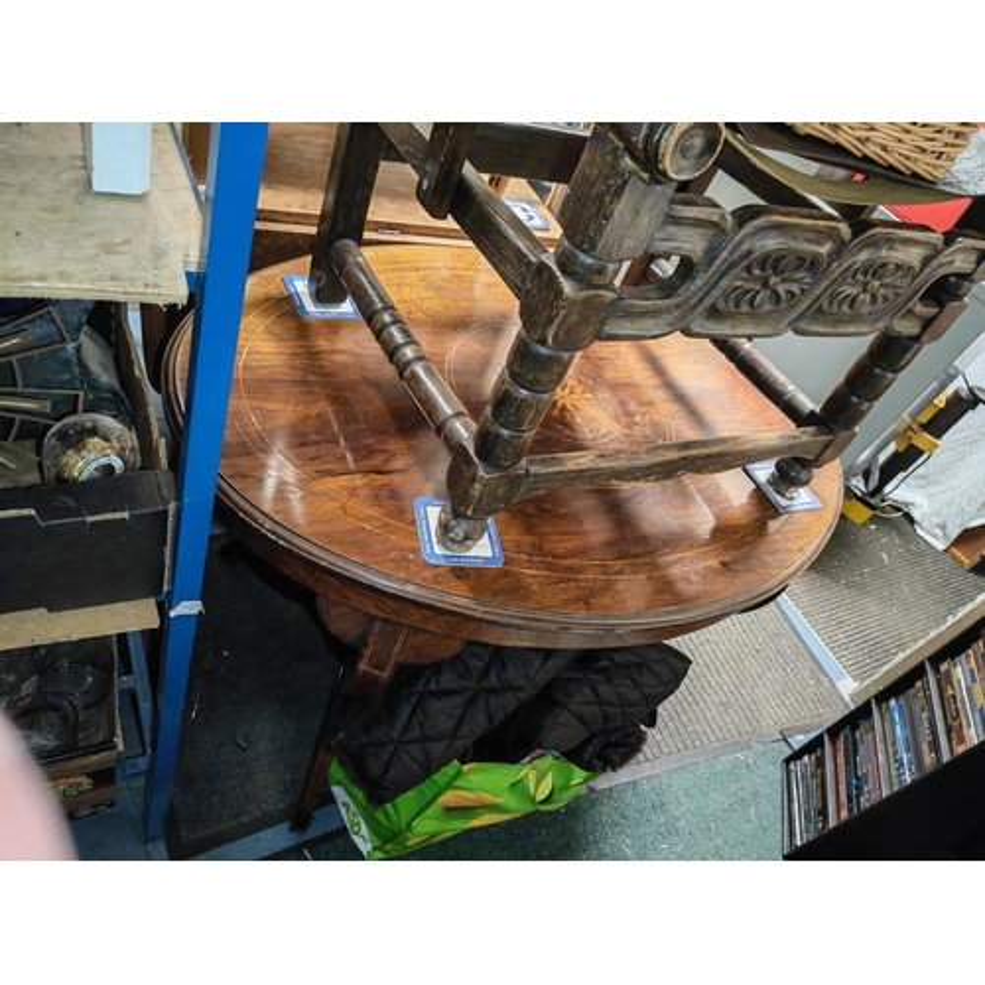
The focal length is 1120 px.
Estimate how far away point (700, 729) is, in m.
2.318
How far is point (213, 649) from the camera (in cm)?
216.3
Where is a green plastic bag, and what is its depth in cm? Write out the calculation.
Location: (454, 802)
Edges: (345, 822), (597, 775)
Size in pixels = sqrt((597 - 345)**2 + (822 - 775)**2) = 256 px
Physical size ~ 40.7 cm
Distance = focal length * physical size / size in pixels = 1120 * 40.7 / 256 = 178.1 cm
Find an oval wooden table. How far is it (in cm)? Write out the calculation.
Location: (554, 546)
Edges: (170, 416), (820, 546)
Size in pixels = sqrt((820 - 170)**2 + (546 - 416)**2) = 663 px
Physical size ~ 92.2 cm
Distance = focal length * physical size / size in pixels = 1120 * 92.2 / 663 = 155.8 cm
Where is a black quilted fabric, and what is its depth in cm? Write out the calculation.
Location: (507, 712)
Edges: (333, 743), (684, 672)
Size in pixels = sqrt((684 - 333)**2 + (743 - 672)**2) = 358 px
Physical size ~ 52.9 cm
Distance = focal length * physical size / size in pixels = 1120 * 52.9 / 358 = 165.5 cm
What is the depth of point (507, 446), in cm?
134.8
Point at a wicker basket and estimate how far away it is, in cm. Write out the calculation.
Location: (901, 144)
Edges: (790, 125), (962, 150)
Size in pixels = sqrt((962 - 790)**2 + (150 - 125)**2) = 174 px
Physical size ~ 20.1 cm
Distance = focal length * physical size / size in pixels = 1120 * 20.1 / 174 = 129.4 cm
